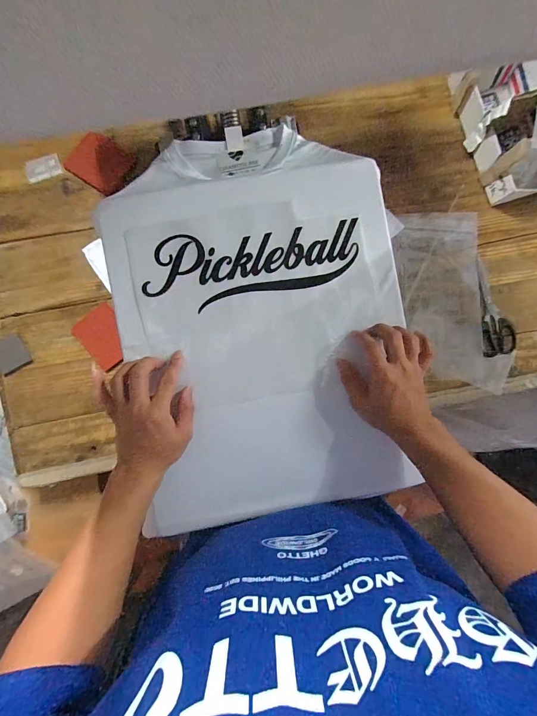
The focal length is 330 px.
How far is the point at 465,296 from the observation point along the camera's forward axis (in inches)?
23.78

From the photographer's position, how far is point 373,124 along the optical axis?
1.969 ft

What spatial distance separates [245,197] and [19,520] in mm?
730

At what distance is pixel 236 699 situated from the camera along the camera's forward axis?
183mm

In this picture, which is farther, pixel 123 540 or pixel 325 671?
pixel 123 540

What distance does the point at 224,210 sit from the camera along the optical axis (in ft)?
1.48

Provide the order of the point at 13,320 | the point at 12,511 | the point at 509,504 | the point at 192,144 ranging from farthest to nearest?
the point at 12,511
the point at 13,320
the point at 192,144
the point at 509,504

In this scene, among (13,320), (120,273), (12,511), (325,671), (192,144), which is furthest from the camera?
(12,511)

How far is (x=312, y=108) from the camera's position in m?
0.58

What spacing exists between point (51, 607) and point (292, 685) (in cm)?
25.1

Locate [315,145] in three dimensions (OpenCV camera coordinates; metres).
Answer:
(0.070, -0.319, 0.499)

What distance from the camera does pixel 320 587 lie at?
27.3 cm

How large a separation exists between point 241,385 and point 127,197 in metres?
0.30

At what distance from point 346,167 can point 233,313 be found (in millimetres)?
265

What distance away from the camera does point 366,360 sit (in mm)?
419

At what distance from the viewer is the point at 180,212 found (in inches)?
17.73

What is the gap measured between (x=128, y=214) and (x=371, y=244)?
0.33 meters

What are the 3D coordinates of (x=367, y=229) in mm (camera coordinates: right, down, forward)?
(136, -178, 458)

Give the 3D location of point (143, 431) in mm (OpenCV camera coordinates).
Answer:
(-148, 87, 393)

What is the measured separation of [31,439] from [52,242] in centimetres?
33.8

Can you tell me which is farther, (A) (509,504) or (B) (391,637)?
(A) (509,504)

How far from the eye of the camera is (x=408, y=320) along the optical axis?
61.1cm

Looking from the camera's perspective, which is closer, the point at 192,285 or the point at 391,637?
the point at 391,637
